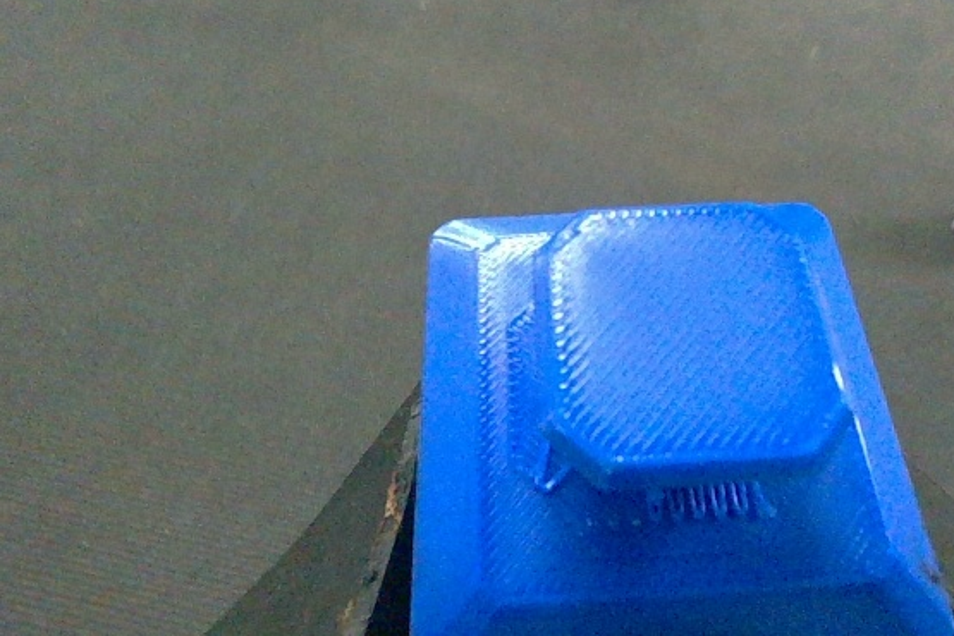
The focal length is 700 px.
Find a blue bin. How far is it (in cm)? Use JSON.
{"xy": [662, 454], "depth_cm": 5.5}
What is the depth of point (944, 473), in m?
0.28
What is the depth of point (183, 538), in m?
0.26
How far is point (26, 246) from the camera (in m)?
0.35
